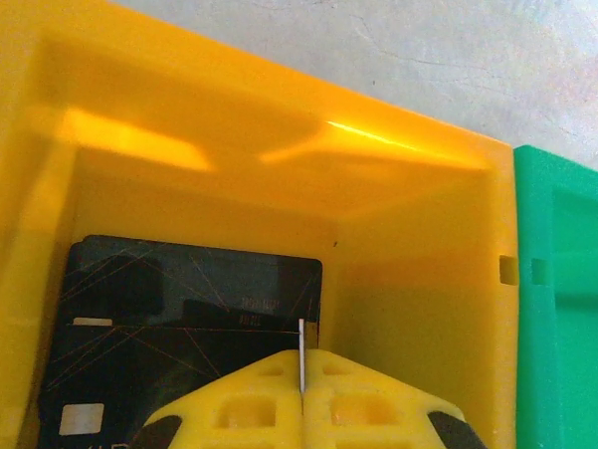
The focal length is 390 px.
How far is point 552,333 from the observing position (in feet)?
0.318

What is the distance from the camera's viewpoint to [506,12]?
24.0 cm

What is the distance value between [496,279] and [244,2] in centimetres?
14.8

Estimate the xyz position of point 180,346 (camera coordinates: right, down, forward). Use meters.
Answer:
(-0.039, 0.041, 0.130)

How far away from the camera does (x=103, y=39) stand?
65 millimetres

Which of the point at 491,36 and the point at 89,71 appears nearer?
the point at 89,71

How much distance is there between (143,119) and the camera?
8.6 cm

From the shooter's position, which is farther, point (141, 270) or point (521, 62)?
point (521, 62)

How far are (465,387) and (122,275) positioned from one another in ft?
0.348

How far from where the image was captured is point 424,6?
21.1 centimetres

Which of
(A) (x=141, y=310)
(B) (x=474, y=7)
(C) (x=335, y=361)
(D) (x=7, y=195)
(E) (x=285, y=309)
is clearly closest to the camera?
(D) (x=7, y=195)

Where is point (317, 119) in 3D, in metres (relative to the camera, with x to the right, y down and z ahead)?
(0.004, -0.022, 0.082)

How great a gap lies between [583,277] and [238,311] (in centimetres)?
16.2

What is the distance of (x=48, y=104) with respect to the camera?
2.78 inches

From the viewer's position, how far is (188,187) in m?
0.135

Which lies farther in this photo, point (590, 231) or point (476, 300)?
point (590, 231)

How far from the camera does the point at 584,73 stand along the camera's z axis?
10.43 inches

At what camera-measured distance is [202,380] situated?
0.430 feet

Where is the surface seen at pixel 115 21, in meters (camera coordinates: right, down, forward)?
(-0.031, -0.035, 0.066)

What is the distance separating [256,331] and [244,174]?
0.058 meters

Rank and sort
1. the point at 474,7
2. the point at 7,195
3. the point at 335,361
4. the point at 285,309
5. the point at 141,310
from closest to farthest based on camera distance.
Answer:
the point at 7,195 < the point at 335,361 < the point at 141,310 < the point at 285,309 < the point at 474,7

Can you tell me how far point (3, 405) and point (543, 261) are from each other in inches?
5.07

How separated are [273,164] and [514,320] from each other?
0.240ft
